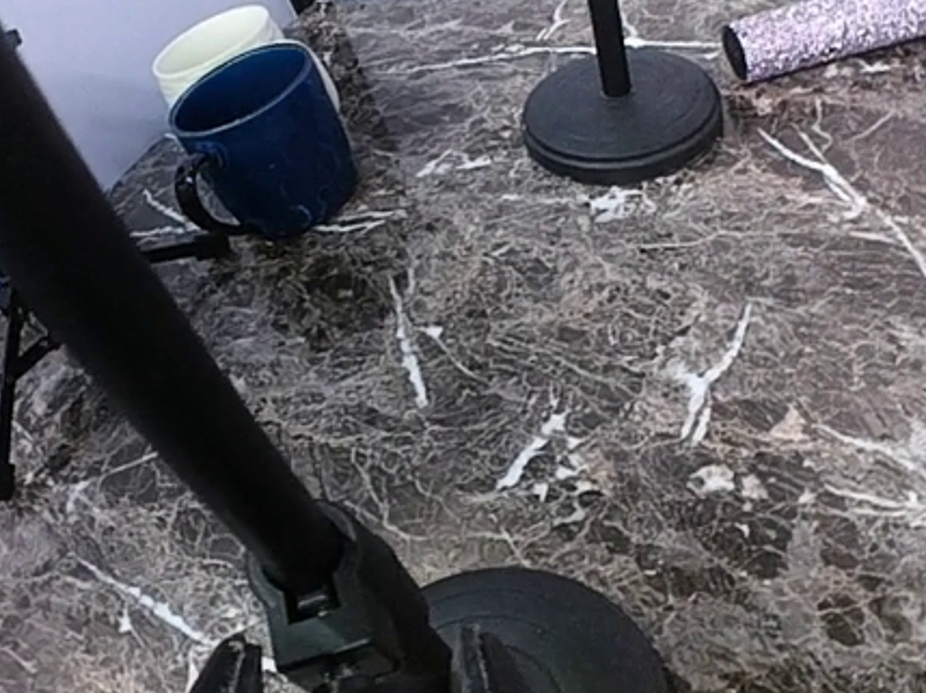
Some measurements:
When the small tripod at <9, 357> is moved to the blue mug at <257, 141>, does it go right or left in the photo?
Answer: right
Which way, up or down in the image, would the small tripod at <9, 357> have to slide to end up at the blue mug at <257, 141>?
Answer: up
